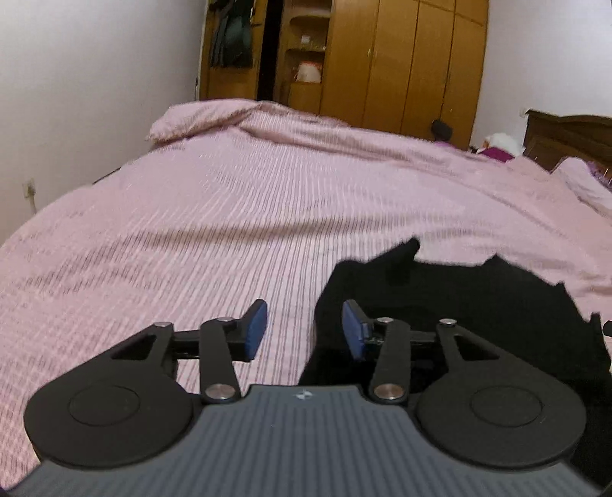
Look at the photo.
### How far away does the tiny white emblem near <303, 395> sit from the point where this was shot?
The tiny white emblem near <303, 395> sits about 60 mm away.

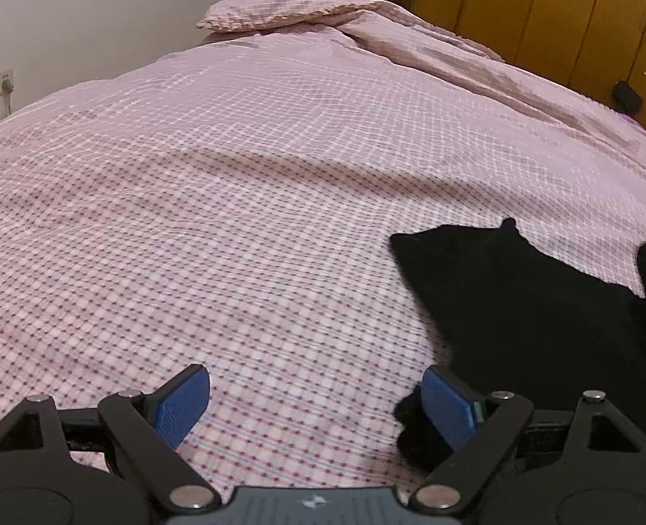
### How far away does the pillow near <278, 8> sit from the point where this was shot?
The pillow near <278, 8> sits about 850 mm away.

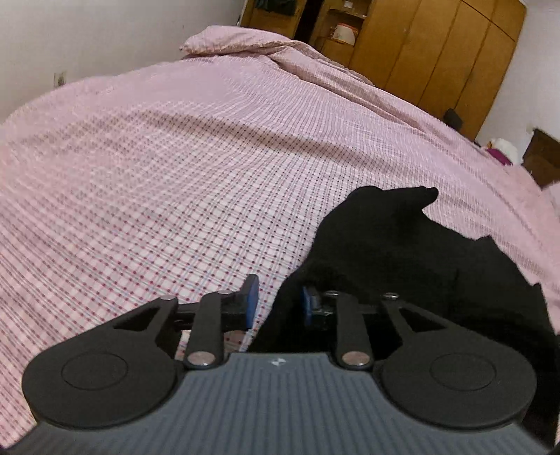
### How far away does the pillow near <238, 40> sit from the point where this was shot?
The pillow near <238, 40> sits about 775 mm away.

